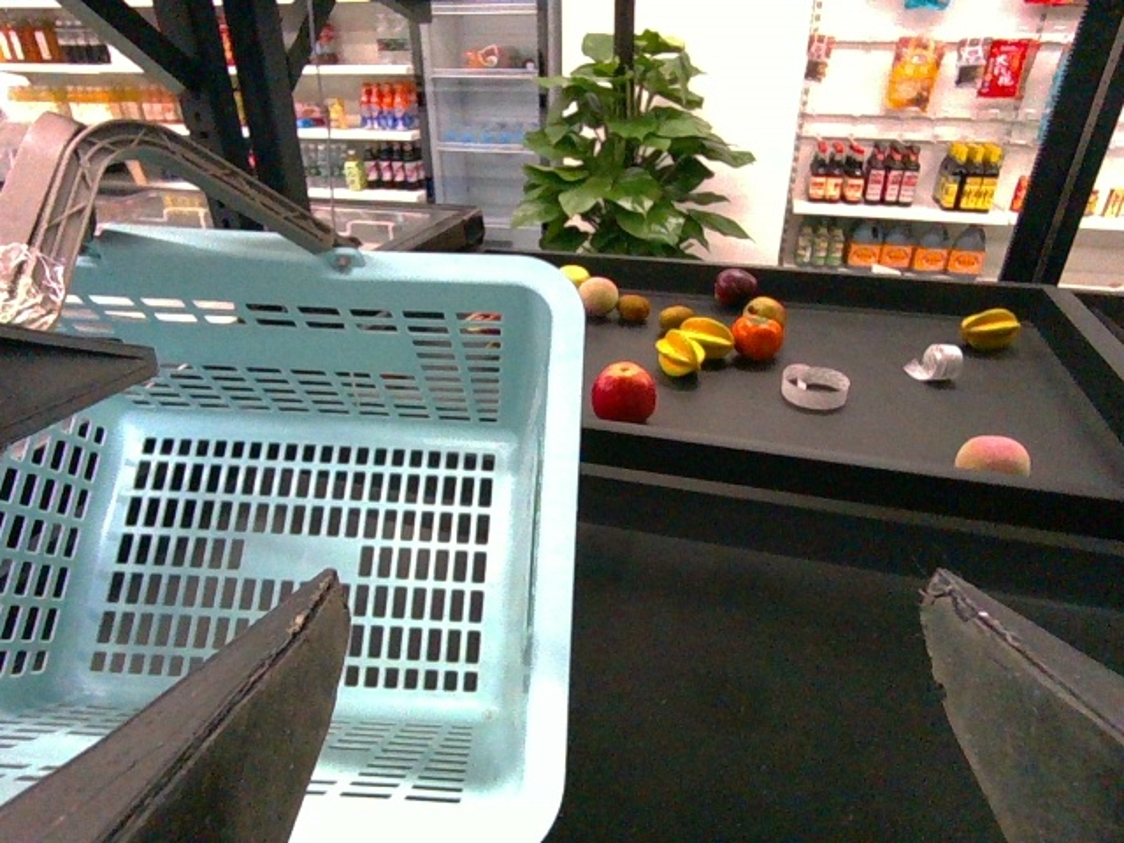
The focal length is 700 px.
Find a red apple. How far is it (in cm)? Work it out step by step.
Position in the image: (624, 392)
Edge pixels: (592, 391), (655, 391)
Size in the image = 655 - 592 = 63 px
Actual size ~ 9.0 cm
Distance = focal length * actual size / size in the image = 700 * 9.0 / 63 = 100.0 cm
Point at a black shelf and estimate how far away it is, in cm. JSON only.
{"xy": [843, 431], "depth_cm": 98.4}
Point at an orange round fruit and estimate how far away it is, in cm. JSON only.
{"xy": [759, 336], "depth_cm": 118.1}
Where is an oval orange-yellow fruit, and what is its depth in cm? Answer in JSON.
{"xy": [993, 453], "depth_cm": 82.3}
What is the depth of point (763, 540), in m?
0.753
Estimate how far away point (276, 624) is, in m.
0.083
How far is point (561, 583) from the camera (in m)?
0.285
